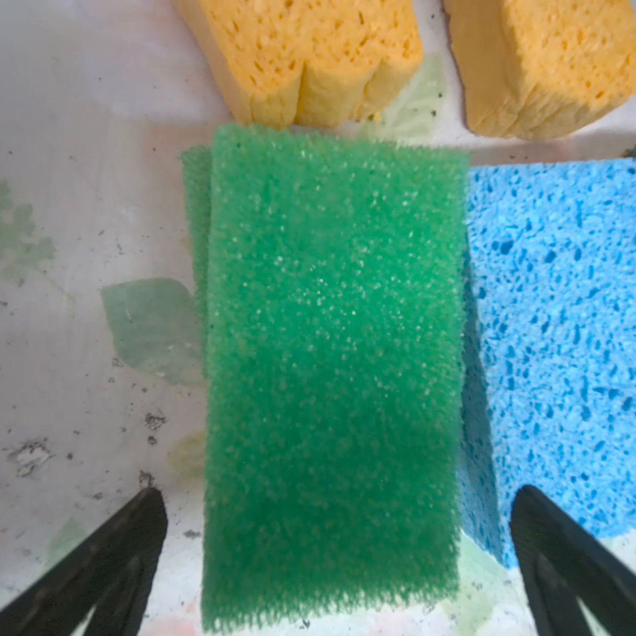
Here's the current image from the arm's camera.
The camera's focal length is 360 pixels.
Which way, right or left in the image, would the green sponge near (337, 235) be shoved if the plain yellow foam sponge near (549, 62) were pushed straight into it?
Left.
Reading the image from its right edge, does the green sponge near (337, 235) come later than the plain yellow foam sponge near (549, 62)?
Yes.
